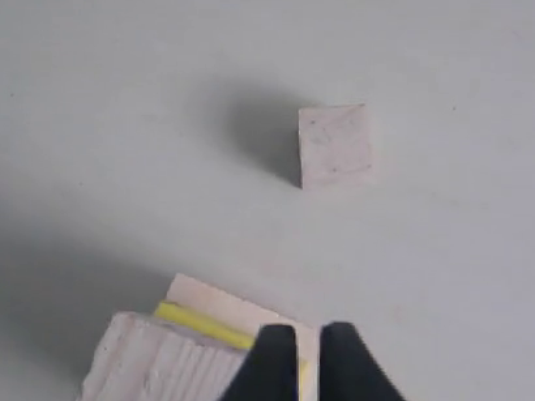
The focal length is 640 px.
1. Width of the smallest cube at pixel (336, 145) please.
3.9 cm
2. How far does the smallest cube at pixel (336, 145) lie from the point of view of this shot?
35.7 cm
